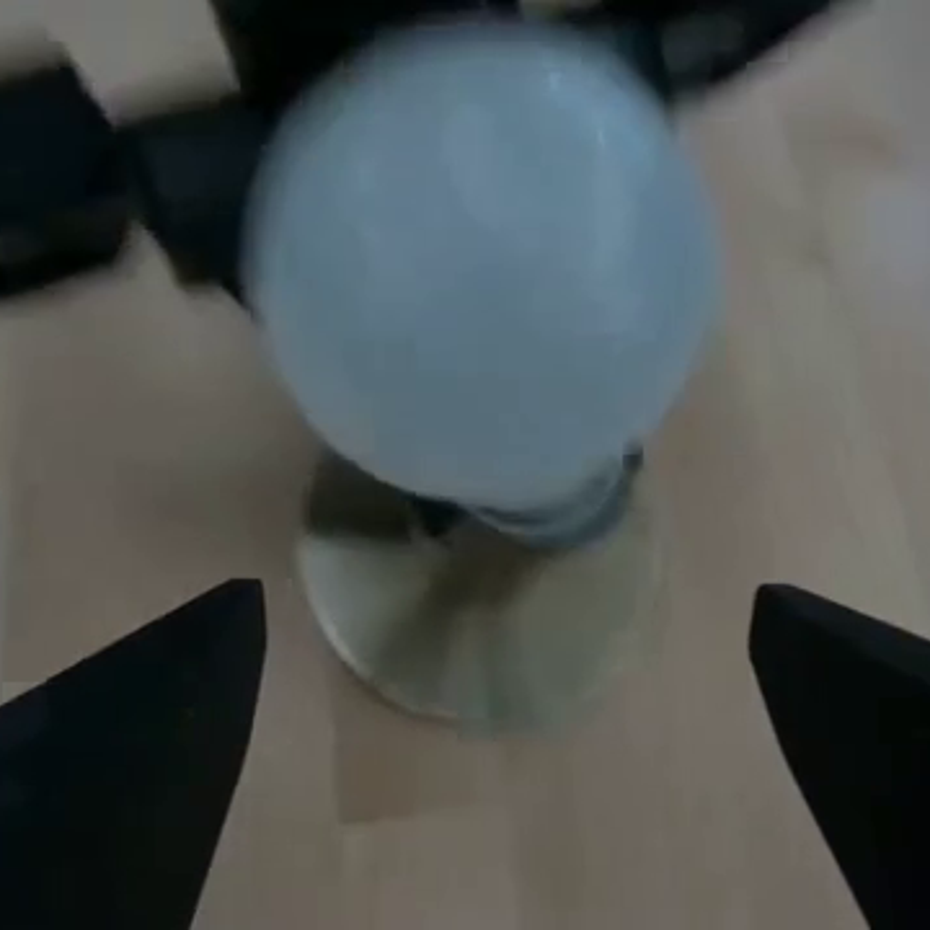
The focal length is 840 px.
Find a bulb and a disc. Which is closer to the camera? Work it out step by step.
Bulb: pixel (481, 244), depth ≈ 9.6 cm
Disc: pixel (481, 623), depth ≈ 22.6 cm
Depths: 9.6 < 22.6
Closer: bulb
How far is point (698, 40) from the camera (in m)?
0.168
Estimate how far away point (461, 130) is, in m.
0.094
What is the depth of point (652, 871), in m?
0.209
